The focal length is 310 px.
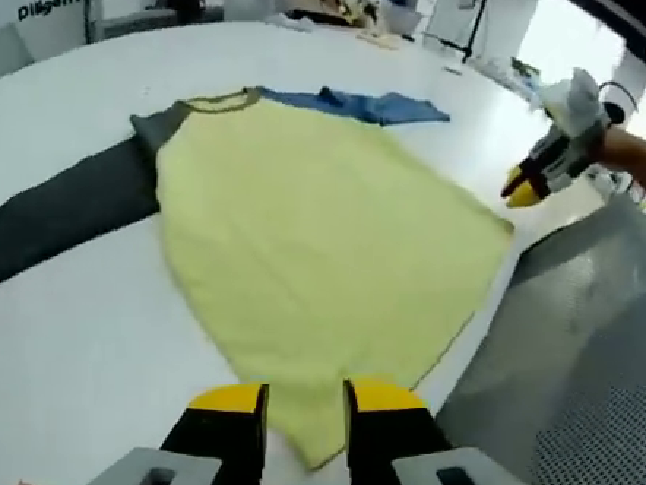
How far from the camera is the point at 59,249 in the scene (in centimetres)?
19.3

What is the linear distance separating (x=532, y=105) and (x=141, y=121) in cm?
192.2

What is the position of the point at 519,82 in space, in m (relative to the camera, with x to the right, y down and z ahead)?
(2.242, -1.797, 2.647)

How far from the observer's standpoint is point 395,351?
215 mm

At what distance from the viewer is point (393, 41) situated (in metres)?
1.19

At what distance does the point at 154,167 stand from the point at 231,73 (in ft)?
1.12

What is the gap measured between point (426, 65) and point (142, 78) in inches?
42.49

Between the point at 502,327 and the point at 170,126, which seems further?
the point at 170,126

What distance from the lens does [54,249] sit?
0.19 meters

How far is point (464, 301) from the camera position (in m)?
0.26

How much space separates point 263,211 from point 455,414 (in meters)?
0.23

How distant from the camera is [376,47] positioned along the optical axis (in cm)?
107.6

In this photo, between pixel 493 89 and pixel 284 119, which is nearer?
pixel 284 119

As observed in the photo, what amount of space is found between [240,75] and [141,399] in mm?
553

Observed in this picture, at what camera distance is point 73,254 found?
0.645 feet

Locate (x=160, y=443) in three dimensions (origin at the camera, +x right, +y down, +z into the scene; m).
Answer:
(-0.093, 0.117, 0.134)

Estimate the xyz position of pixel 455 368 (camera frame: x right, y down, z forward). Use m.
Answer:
(0.105, 0.099, 0.214)

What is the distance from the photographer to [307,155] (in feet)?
1.16

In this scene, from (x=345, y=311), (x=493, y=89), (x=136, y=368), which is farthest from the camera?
(x=493, y=89)

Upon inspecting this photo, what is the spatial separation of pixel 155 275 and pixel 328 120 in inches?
12.97

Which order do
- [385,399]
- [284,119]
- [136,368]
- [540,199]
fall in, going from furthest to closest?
1. [284,119]
2. [540,199]
3. [136,368]
4. [385,399]

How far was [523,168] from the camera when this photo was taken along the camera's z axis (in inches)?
13.13

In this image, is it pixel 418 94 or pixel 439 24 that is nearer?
pixel 418 94
